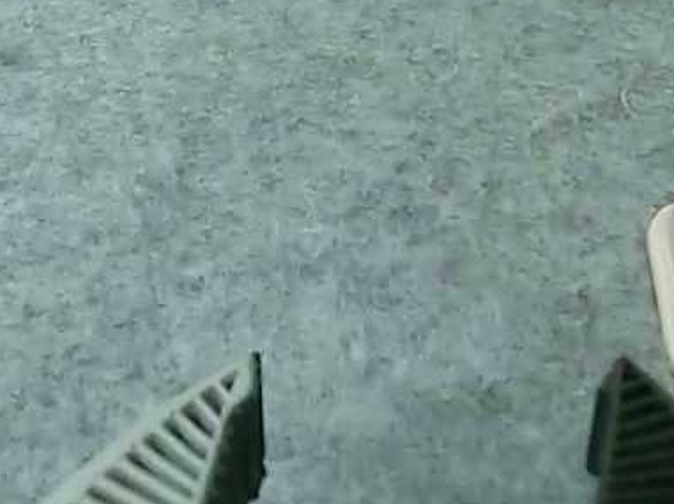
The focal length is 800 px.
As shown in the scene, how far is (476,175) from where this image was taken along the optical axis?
9.88 inches

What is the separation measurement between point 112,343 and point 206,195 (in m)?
0.055

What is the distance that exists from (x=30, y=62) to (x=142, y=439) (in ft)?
0.703

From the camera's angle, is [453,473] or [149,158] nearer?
[453,473]

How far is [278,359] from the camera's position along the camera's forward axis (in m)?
0.212

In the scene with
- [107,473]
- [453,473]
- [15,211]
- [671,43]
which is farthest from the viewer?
[671,43]

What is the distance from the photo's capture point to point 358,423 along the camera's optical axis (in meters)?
0.202

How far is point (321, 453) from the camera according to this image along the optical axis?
0.648ft

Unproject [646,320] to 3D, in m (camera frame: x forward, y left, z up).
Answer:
(0.222, -0.086, -0.019)

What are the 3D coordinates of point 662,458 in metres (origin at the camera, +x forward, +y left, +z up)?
(0.099, -0.040, -0.026)

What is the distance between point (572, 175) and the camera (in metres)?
0.252

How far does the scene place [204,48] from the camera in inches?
11.19

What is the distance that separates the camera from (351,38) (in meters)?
0.288

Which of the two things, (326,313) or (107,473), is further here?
(326,313)

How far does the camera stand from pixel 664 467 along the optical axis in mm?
98

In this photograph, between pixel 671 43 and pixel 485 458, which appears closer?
pixel 485 458

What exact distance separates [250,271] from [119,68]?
99 millimetres

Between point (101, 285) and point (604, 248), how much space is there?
0.146 m

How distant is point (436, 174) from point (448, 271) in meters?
0.037

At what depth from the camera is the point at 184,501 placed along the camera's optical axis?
0.306ft

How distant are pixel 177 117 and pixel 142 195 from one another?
35 millimetres

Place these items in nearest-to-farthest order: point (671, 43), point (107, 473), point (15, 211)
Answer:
point (107, 473) → point (15, 211) → point (671, 43)

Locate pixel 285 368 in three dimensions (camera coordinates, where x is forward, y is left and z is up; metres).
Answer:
(0.210, 0.013, -0.031)
